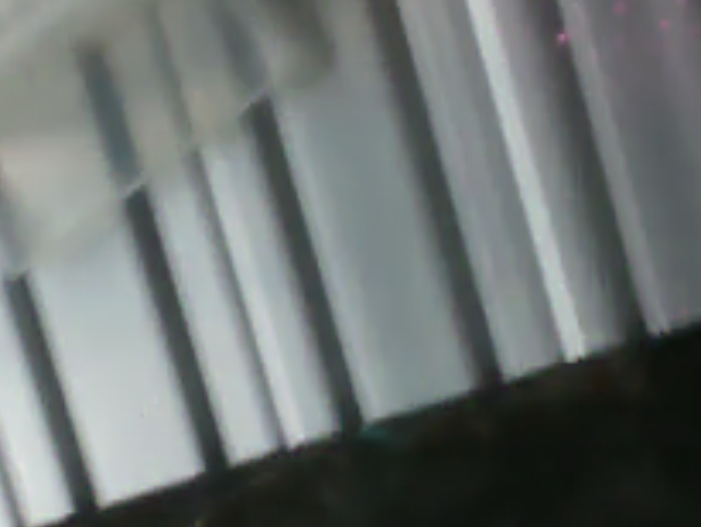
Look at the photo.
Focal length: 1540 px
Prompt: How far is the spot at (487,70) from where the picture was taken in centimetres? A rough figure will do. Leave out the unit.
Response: 41

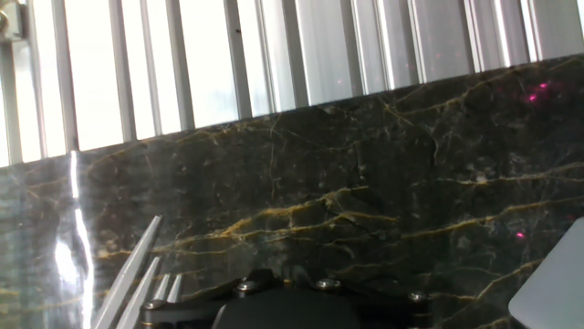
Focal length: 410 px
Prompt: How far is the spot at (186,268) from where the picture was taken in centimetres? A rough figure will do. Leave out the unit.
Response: 27

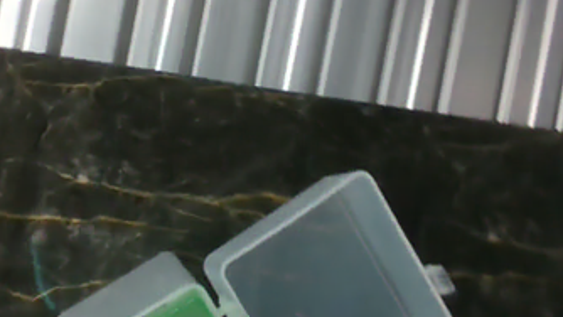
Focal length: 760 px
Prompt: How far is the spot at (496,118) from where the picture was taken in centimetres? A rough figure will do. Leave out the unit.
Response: 50

